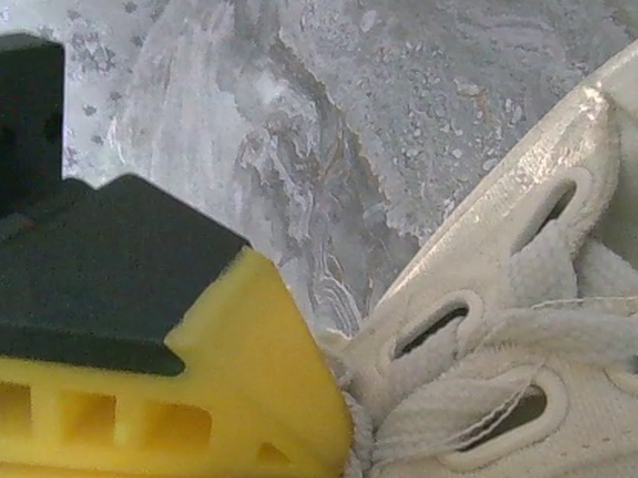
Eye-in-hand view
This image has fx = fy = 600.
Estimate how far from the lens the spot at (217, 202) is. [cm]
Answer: 35.5
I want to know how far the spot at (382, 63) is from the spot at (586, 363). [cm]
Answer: 19.3
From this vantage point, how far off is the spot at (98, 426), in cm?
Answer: 8.8
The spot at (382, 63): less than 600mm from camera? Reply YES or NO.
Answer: YES
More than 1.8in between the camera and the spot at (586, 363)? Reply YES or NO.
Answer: YES
